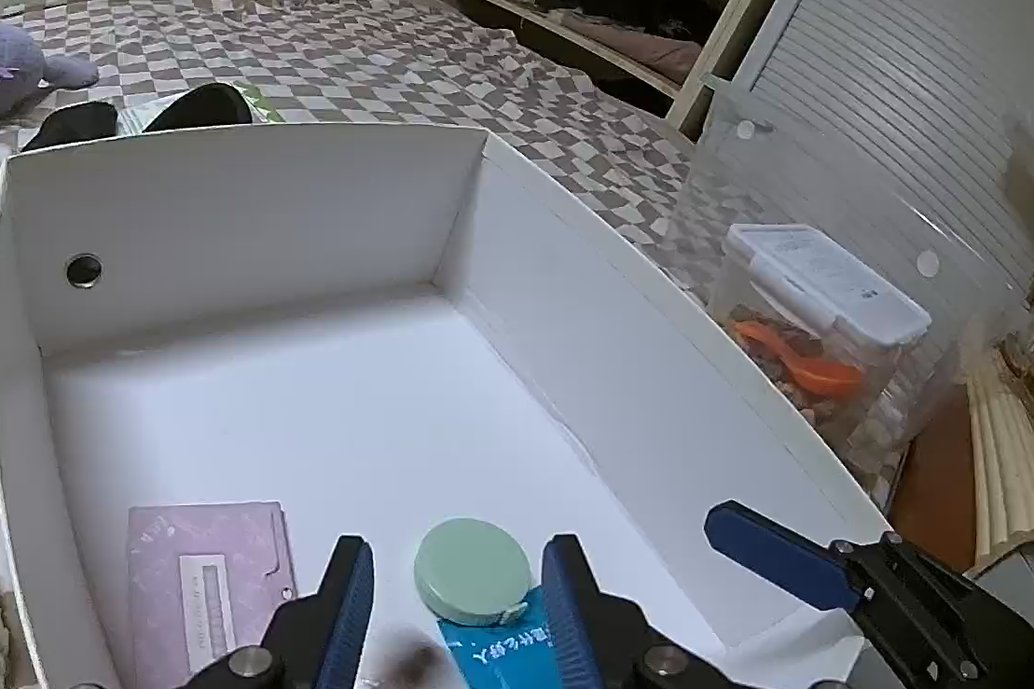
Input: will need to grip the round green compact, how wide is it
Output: 4.9 cm
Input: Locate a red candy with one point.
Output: No red candy visible
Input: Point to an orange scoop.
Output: (x=822, y=376)
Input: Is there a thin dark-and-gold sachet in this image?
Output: No
